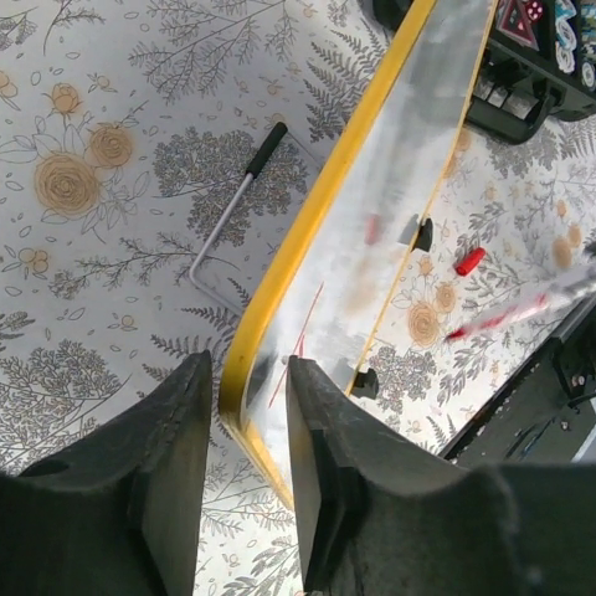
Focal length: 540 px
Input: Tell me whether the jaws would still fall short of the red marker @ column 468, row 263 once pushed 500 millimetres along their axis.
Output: no
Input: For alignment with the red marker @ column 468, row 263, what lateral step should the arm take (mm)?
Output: right 209 millimetres
